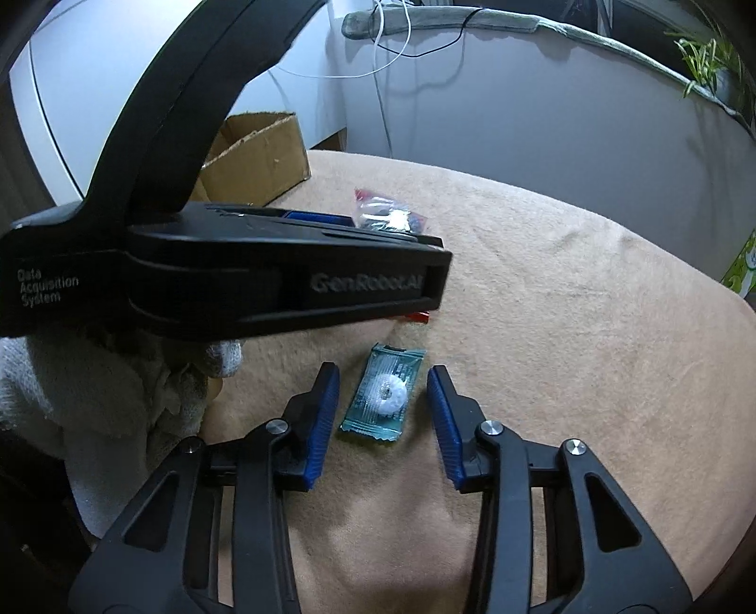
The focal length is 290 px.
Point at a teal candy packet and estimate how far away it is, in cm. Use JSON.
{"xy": [376, 412], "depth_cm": 11.6}
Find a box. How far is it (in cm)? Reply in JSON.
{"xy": [255, 156], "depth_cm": 18.9}
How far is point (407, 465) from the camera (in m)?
0.10
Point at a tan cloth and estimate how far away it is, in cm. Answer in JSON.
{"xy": [576, 329], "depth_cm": 13.2}
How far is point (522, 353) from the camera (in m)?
0.13
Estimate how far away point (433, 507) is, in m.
0.09
